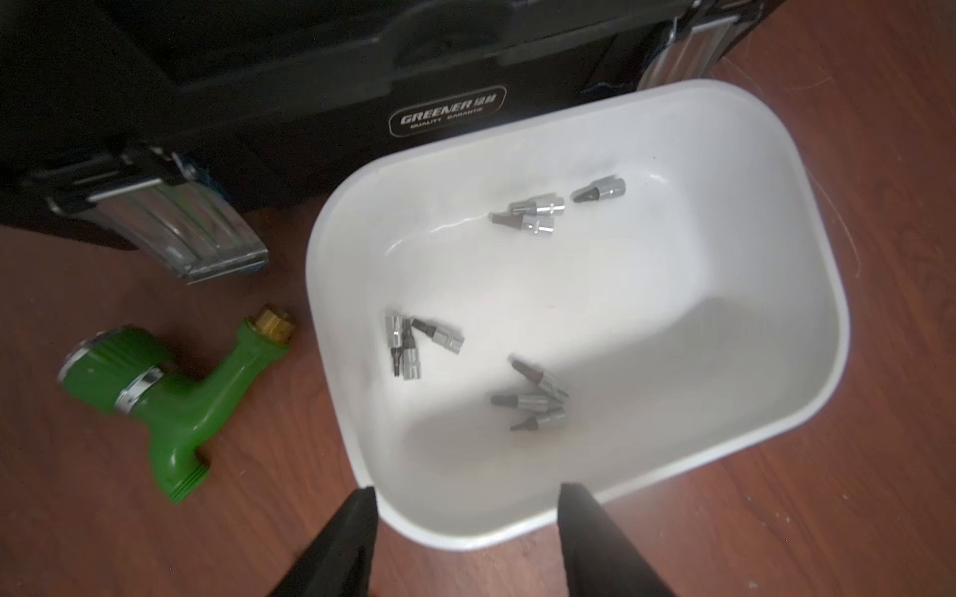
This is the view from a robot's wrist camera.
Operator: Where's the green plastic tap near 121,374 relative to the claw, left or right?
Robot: Left.
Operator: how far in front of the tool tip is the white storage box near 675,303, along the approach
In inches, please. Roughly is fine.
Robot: 5in.
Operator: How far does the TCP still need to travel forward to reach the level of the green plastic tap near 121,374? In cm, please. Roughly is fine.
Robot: 7cm.
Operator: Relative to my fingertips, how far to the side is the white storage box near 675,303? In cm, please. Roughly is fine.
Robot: Right: 13cm.
